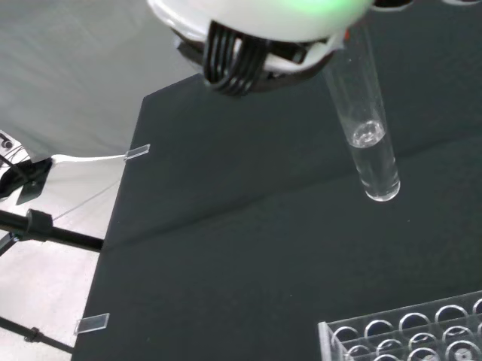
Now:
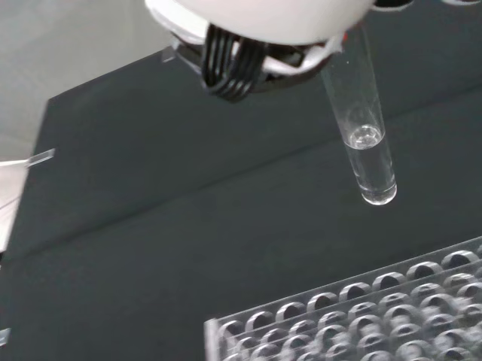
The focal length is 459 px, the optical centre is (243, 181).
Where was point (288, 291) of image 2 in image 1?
[400, 299]
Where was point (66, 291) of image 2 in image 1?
[163, 282]
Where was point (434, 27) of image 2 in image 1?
out of view
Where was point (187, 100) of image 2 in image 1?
[283, 97]
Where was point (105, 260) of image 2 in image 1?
[201, 254]
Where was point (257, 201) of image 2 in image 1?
[362, 202]
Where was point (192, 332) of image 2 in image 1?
[294, 333]
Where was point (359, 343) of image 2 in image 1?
out of view
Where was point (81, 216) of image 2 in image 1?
[177, 209]
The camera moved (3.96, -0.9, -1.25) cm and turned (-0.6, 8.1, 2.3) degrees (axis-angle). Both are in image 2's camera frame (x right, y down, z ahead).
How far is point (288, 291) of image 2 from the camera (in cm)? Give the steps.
In image 1: (400, 299)
Lens distortion: small
Without the rotation = (400, 299) rotated by (0.6, -8.1, -2.3) degrees = (334, 285)
Disparity in x = 334 − 288 = 46 px
Pixels from centre = 334 − 243 = 91 px
Depth = (focal length × move right − pixels from centre × move ahead) ÷ disparity = (459 × 3.96 − 91 × (-1.25)) ÷ 46 = (1817.64 − (-113.75)) ÷ 46 = 1931.39 ÷ 46 = 42.0 cm
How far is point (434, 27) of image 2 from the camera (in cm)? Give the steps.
In image 1: out of view, so can't triangulate
Depth ≈ 56.1 cm
